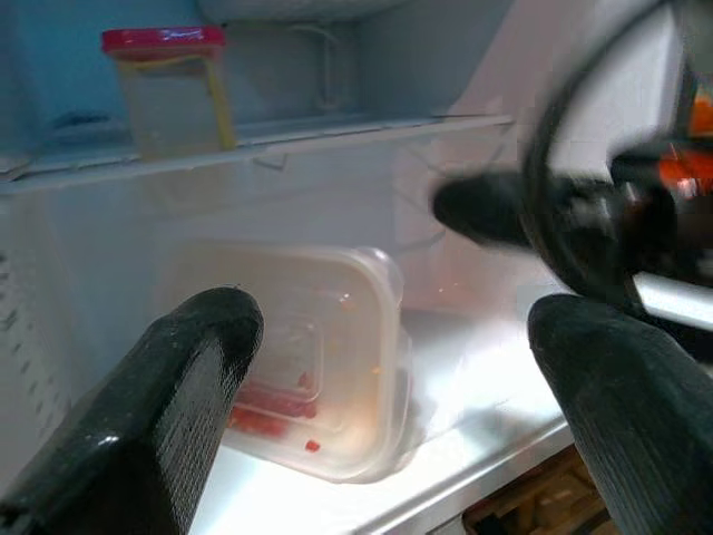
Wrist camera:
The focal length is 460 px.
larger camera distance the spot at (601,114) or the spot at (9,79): The spot at (9,79).
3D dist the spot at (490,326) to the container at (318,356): 18.8 centimetres.
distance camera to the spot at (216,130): 25.4 centimetres.
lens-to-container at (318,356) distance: 27.9 centimetres.
